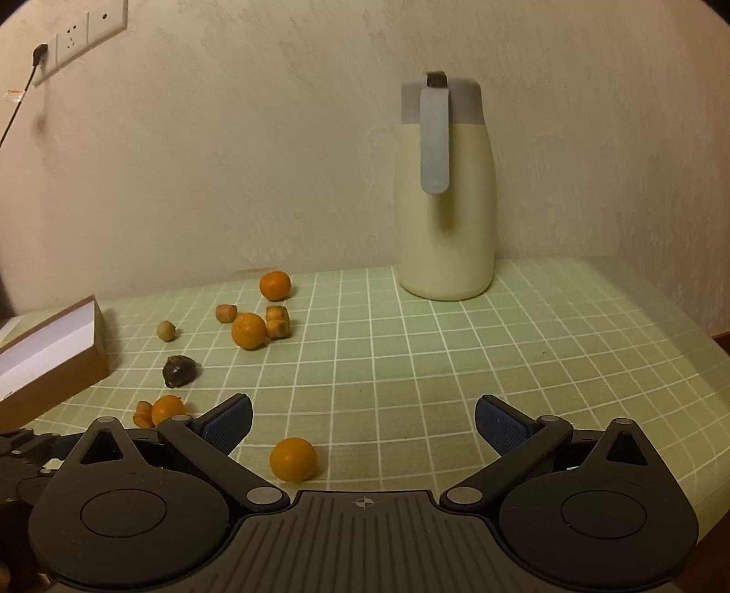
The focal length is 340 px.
Distance between the spot at pixel [407, 111] and the grey lid at [465, 104] please
Give it in mm. 65 millimeters.
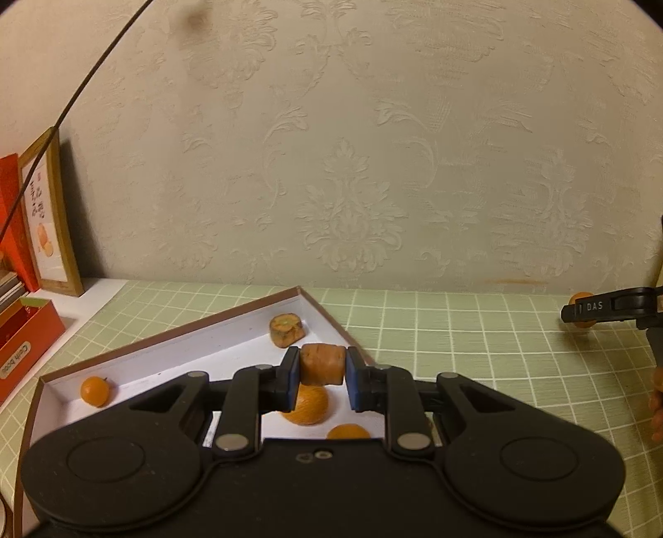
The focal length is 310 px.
Distance between the small orange at [95, 390] and the brownish-orange persimmon at [322, 364] please
Give it in mm. 253 millimeters.
